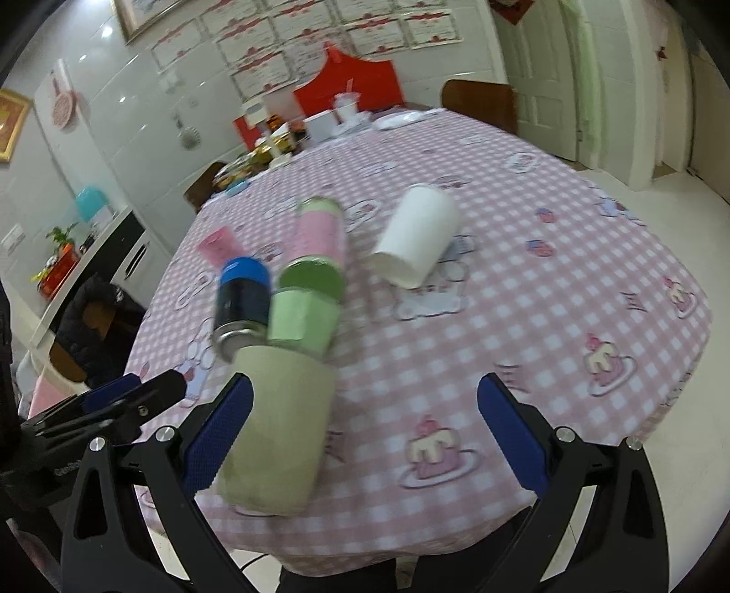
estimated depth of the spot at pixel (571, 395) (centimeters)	16
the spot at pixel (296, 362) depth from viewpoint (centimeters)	18
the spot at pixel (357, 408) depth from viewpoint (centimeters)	21
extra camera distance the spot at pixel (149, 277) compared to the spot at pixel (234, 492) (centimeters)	107
